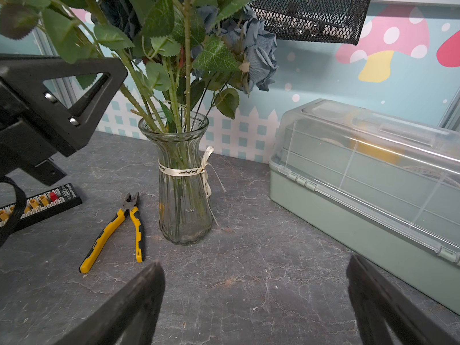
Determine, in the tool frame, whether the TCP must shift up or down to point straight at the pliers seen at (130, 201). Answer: down
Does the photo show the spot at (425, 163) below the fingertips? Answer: No.
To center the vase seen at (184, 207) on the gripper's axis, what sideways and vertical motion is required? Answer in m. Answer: left by 0.116; down by 0.116
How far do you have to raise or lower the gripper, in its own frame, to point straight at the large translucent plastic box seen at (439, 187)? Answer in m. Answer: down by 0.056
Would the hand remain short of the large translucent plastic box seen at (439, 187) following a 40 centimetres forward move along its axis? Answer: No.
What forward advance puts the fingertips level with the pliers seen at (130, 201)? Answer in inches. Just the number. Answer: 11.7
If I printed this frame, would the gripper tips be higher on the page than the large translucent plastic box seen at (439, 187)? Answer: No.
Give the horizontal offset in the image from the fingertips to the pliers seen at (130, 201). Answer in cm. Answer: left by 28.0
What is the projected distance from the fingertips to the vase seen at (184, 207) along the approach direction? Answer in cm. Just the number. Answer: 20.1
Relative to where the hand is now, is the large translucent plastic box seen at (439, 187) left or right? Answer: right
